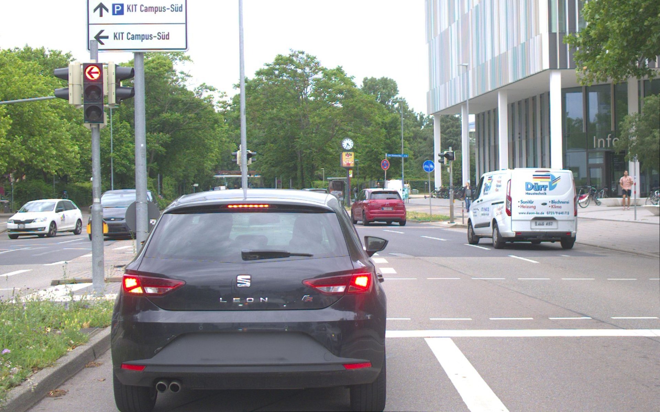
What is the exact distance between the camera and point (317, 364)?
7.03 m

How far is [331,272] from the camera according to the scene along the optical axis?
6.98 meters

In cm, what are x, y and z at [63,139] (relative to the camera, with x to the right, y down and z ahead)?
(-1768, -417, 7864)

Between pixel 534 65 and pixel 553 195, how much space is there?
160 ft

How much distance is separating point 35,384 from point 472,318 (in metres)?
6.29

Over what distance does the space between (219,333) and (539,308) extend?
317 inches

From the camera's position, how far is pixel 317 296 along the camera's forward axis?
6960 millimetres

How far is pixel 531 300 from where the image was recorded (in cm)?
1530

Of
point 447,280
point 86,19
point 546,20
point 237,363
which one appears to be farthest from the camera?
point 546,20

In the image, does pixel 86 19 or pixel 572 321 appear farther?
pixel 86 19

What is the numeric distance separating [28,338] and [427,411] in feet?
11.2

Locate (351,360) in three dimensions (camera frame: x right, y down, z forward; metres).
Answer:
(0.14, 0.94, 7.02)

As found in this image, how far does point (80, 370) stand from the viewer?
900 centimetres

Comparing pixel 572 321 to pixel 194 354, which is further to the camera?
pixel 572 321

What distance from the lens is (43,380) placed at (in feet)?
27.0

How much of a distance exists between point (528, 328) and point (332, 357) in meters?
5.74

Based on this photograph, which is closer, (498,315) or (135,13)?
(498,315)

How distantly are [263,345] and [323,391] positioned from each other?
0.45 meters

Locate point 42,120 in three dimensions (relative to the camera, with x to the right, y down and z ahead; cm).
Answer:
(-1828, -519, 7542)

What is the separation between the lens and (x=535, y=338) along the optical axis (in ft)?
37.1

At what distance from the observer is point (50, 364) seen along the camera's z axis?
877cm

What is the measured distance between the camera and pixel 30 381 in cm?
792

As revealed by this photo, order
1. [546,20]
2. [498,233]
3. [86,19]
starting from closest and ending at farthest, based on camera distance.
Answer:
[86,19] < [498,233] < [546,20]
